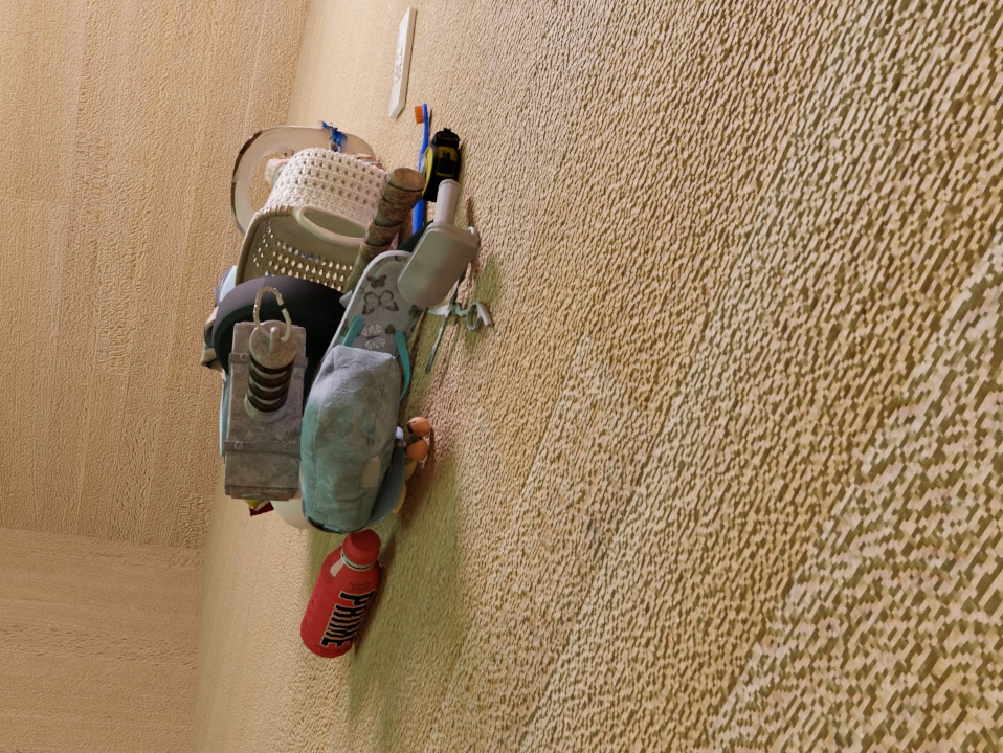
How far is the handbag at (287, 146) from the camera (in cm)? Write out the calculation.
Edge pixels: (234, 224), (369, 144)
Actual size across the line of sight ~ 22.2 cm
Size in pixels = sqrt((369 - 234)**2 + (224 - 144)**2) = 157 px
Focal length ~ 960 px
Depth = focal length * actual size / size in pixels = 960 * 22.2 / 157 = 135.7 cm
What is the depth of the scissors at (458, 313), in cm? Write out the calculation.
Edge pixels: (423, 371), (493, 320)
Actual size across the line of sight ~ 7.6 cm
Size in pixels = sqrt((493 - 423)**2 + (371 - 320)**2) = 87 px
Depth = focal length * actual size / size in pixels = 960 * 7.6 / 87 = 83.9 cm
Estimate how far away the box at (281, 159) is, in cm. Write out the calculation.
Edge pixels: (264, 176), (377, 159)
Actual size across the line of sight ~ 15.1 cm
Size in pixels = sqrt((377 - 264)**2 + (176 - 159)**2) = 114 px
Depth = focal length * actual size / size in pixels = 960 * 15.1 / 114 = 127.2 cm
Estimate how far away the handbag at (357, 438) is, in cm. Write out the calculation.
Edge pixels: (351, 346), (351, 532)
Actual size across the line of sight ~ 17.3 cm
Size in pixels = 532 - 346 = 186 px
Depth = focal length * actual size / size in pixels = 960 * 17.3 / 186 = 89.3 cm
